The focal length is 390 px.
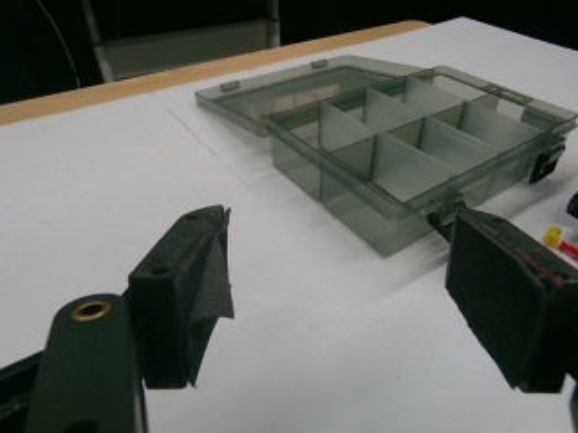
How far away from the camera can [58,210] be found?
27.0 centimetres

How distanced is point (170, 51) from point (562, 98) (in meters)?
1.55

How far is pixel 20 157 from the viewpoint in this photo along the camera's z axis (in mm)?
322

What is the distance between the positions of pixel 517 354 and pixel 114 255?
22.1cm

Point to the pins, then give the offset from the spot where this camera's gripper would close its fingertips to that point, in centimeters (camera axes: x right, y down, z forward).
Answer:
(573, 249), offset (15.8, 1.2, 11.5)

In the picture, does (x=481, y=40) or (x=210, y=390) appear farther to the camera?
(x=481, y=40)

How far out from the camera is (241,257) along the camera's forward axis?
234 millimetres

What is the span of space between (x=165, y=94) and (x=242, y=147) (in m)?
0.14

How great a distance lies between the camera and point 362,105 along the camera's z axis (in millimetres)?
327

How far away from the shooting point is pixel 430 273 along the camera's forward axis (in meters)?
0.22

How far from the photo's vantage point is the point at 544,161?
0.27 meters

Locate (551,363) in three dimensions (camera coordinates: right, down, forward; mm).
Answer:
(47, 26, 68)

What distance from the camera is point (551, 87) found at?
16.88 inches

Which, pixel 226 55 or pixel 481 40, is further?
pixel 226 55

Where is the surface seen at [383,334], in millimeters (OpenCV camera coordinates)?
(47, 59, 193)

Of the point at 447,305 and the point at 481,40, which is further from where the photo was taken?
the point at 481,40

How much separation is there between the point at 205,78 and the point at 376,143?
0.28 meters

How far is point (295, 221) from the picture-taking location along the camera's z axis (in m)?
0.26
